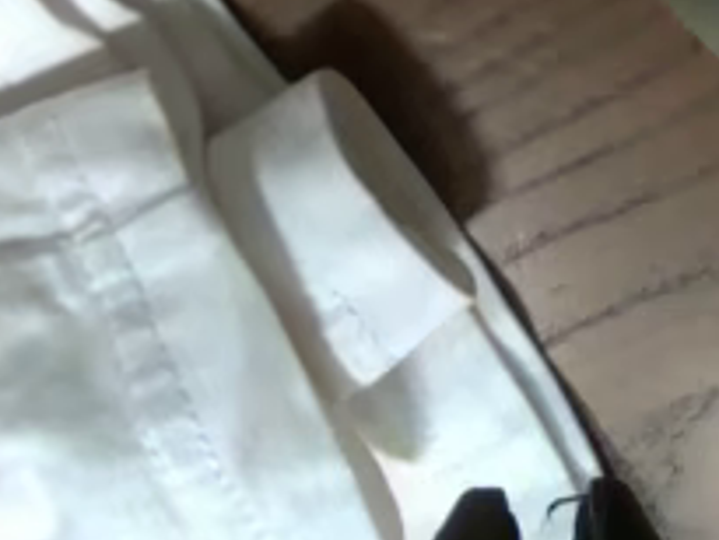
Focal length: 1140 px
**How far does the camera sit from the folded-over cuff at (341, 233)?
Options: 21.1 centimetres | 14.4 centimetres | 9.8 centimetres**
14.4 centimetres

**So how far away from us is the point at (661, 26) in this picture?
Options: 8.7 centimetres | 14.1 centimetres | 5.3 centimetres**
14.1 centimetres

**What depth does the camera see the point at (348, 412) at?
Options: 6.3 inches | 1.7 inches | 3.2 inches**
6.3 inches

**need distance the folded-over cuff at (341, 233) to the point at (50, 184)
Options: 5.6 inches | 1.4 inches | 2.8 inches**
1.4 inches

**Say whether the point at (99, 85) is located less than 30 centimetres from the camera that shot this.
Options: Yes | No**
Yes

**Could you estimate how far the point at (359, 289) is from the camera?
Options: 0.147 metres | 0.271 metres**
0.147 metres

